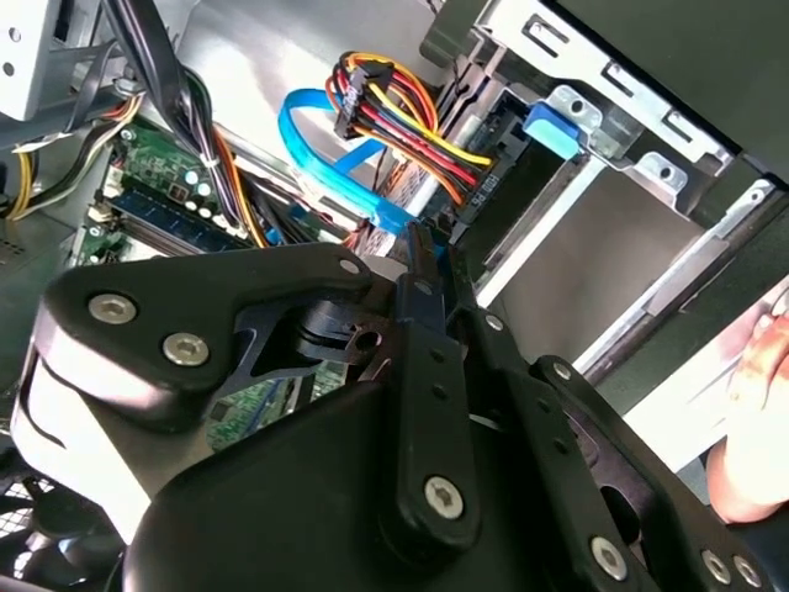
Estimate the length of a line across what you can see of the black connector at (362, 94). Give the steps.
Physical size ≈ 2.5 cm
Edge pixels: (341, 137), (378, 62)
Size in pixels = sqrt((378 - 341)^2 + (137 - 62)^2) = 84 px
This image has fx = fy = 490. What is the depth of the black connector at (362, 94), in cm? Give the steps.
Distance from the camera = focal length * physical size / size in pixels = 490 * 2.5 / 84 = 14.6 cm
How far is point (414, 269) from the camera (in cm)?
13.1
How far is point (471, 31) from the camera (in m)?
0.125
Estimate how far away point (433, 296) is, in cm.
12.0
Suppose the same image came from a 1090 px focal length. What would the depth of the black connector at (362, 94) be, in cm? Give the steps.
Distance from the camera = focal length * physical size / size in pixels = 1090 * 2.5 / 84 = 32.4 cm
